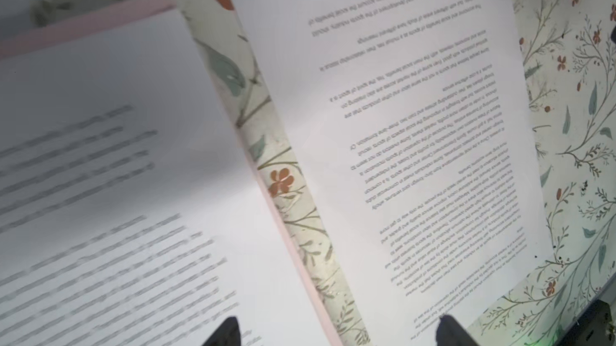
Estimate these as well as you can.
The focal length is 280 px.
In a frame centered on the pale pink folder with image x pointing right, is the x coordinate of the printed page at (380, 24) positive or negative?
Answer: positive
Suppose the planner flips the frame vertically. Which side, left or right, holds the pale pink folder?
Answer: left
